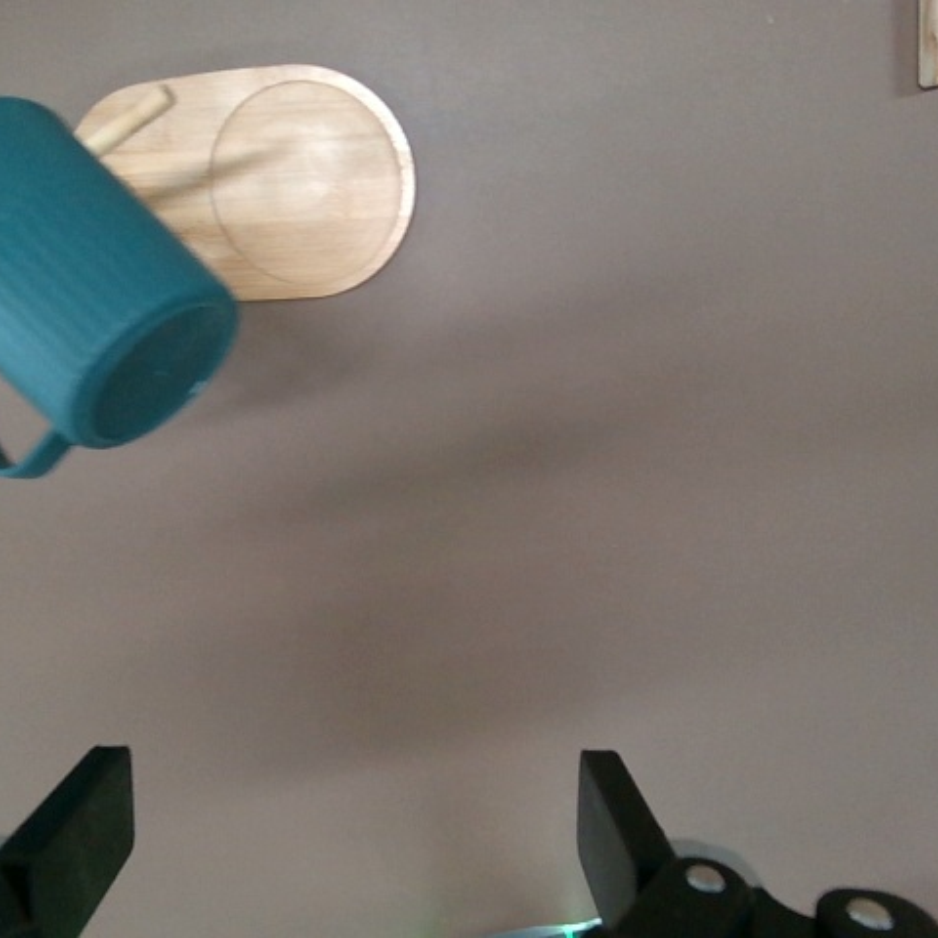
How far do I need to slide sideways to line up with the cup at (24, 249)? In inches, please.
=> About 4.4 in left.
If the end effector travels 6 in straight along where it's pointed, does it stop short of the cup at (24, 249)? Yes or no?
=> no
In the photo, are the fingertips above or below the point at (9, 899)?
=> In the photo, the fingertips are above the point at (9, 899).
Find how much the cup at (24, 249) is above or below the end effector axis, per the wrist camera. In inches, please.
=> You need 5.0 in up.
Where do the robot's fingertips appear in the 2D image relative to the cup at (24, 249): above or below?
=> The robot's fingertips appear below the cup at (24, 249) in the 2D image.
